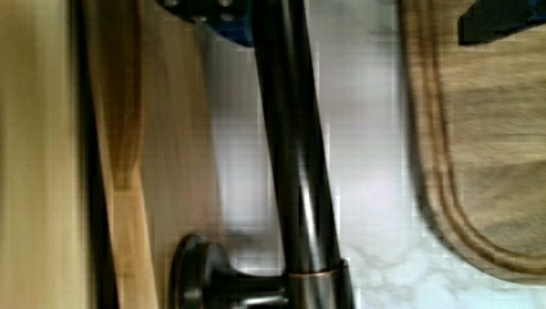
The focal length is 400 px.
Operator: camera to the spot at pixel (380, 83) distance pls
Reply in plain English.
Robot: 22.7 cm.
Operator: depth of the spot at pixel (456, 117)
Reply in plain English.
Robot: 20.9 cm, roughly.
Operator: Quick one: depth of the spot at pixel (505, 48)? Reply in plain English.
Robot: Its depth is about 20.7 cm.
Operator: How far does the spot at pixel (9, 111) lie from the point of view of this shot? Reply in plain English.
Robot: About 11.0 cm.
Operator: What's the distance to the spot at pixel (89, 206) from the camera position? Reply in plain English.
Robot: The depth is 11.1 cm.
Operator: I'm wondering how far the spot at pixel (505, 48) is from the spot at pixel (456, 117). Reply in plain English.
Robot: Estimated: 4.4 cm.
